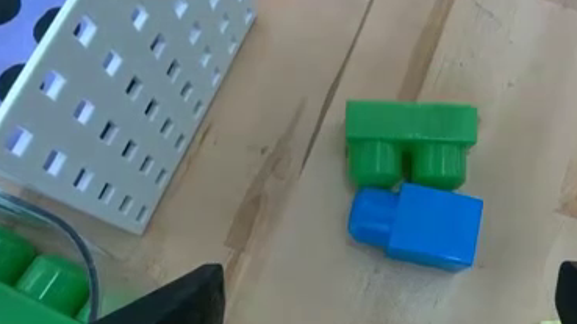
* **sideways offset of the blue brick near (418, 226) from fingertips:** Right 2.0 centimetres
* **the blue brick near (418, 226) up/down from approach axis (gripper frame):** Down 3.6 centimetres
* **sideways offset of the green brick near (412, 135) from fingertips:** Right 1.9 centimetres
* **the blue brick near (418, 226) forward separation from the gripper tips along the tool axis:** 11.4 centimetres
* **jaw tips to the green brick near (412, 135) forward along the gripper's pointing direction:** 13.8 centimetres
